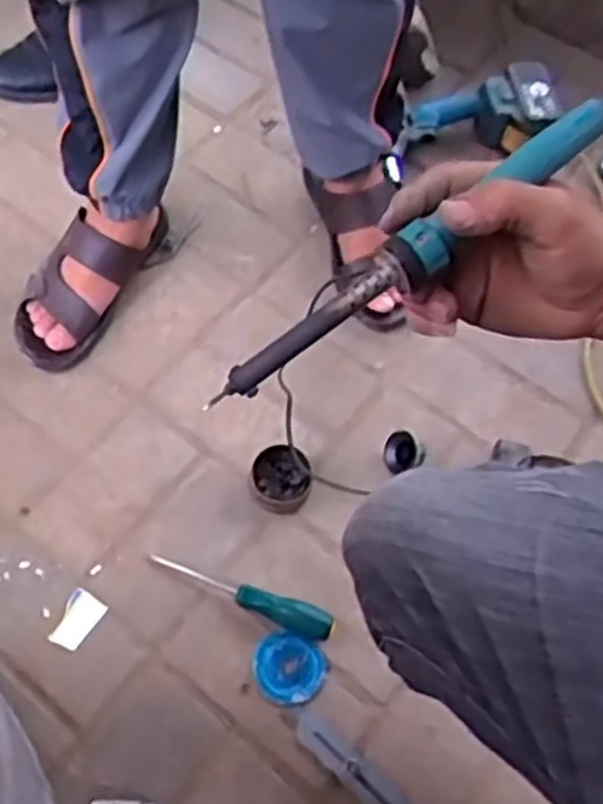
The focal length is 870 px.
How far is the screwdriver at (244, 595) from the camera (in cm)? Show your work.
Edge pixels: (149, 554), (331, 632)
Real size parallel to the image plane ≈ 19.5 cm
Apparent size = sqrt((331 - 149)^2 + (632 - 554)^2) = 198 px
Depth = focal length * real size / apparent size = 870 * 19.5 / 198 = 85.7 cm
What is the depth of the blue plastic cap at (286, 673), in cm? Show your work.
Edge pixels: (289, 631), (289, 707)
Real size parallel to the image plane ≈ 7.2 cm
Apparent size = 707 - 631 = 76 px
Depth = focal length * real size / apparent size = 870 * 7.2 / 76 = 82.4 cm
